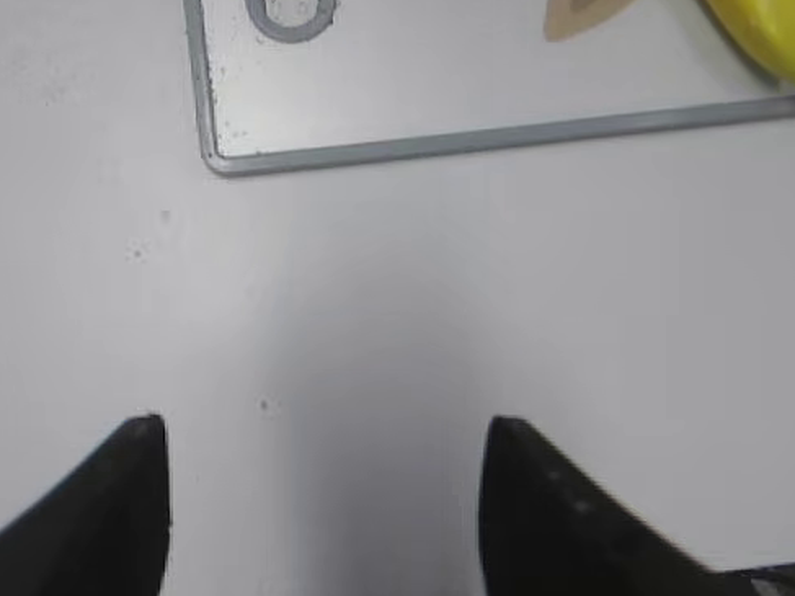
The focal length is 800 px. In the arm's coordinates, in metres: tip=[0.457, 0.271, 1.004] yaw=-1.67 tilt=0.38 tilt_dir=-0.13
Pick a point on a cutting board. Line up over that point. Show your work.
Cutting board: at (438, 144)
Spot straight below the gripper: (311, 350)
Gap right in the image ≈ 0.055 m
Gap up in the image ≈ 0.092 m
Image right, in the arm's axes = (cos(yaw), sin(yaw)) = (cos(-1.67), sin(-1.67)) = (-0.099, -0.995)
Image up, in the arm's axes = (-sin(yaw), cos(yaw)) = (0.995, -0.099)
Move = gap right × image right + gap up × image up = 0.055 × (-0.099, -0.995) + 0.092 × (0.995, -0.099) = (0.086, -0.064) m
New position = tip + move = (0.457, 0.271) + (0.086, -0.064) = (0.543, 0.207) m
Distance to move = √(0.086² + (-0.064)²) = 0.107 m
Lined up already (within 0.02 m)? 0.107 ≥ 0.02, so no
